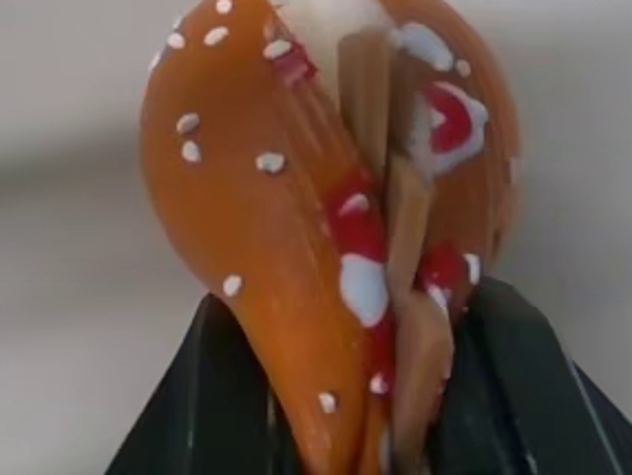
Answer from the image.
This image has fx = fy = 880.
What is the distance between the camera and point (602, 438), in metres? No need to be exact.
0.07 metres
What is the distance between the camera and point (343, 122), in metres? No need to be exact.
0.08 metres
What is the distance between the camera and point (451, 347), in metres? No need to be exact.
0.07 metres
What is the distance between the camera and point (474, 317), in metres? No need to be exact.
0.08 metres
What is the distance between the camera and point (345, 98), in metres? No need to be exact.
0.08 metres
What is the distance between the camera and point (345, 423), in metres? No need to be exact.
0.07 metres
